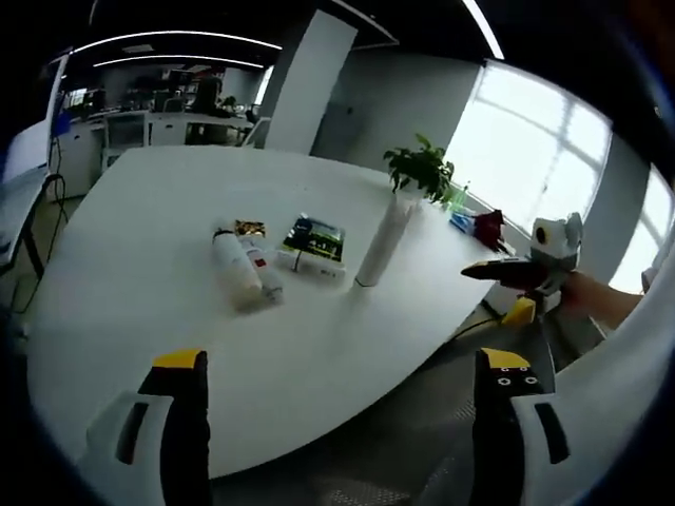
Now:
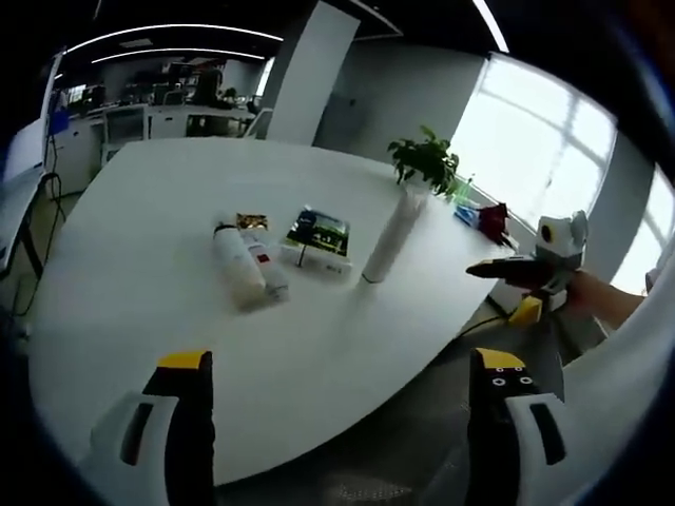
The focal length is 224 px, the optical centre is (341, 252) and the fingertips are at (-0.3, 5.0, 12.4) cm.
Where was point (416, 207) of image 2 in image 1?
[405, 212]
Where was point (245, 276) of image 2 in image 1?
[242, 279]
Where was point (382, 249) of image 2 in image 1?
[374, 254]
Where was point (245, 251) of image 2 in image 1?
[243, 255]
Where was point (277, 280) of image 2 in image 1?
[273, 282]
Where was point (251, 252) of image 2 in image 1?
[249, 256]
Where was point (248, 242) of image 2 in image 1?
[246, 247]
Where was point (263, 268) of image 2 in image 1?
[259, 271]
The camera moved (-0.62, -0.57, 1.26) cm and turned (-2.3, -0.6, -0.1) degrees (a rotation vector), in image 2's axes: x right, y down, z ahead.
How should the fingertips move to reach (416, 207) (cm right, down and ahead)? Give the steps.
Same point in image 1: (405, 212)
Lens distortion: small
Corrected for the turn = (405, 212) rotated by (2.3, 0.6, 0.1) degrees = (408, 203)
Shift in x = 408 - 416 = -8 px, too small to triangulate
Estimated depth ≈ 28.0 cm
Right of the camera ≈ 9.8 cm
Down from the camera ≈ -6.1 cm
From the fingertips = (right, down, depth) - fingertips = (9.8, -6.1, 28.0) - (-0.3, 5.0, 12.4) = (10.1, -11.1, 15.6) cm
Would closing now pinch that exact spot? no
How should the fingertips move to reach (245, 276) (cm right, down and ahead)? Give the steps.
Same point in image 1: (242, 279)
Lens distortion: small
Corrected for the turn = (242, 279) rotated by (2.3, 0.6, 0.1) degrees = (245, 270)
Shift in y = 270 - 276 = -6 px, too small to triangulate
Estimated depth ≈ 25.7 cm
Right of the camera ≈ -12.0 cm
Down from the camera ≈ 2.9 cm
From the fingertips = (right, down, depth) - fingertips = (-12.0, 2.9, 25.7) - (-0.3, 5.0, 12.4) = (-11.7, -2.1, 13.3) cm
Would closing now pinch that exact spot? no
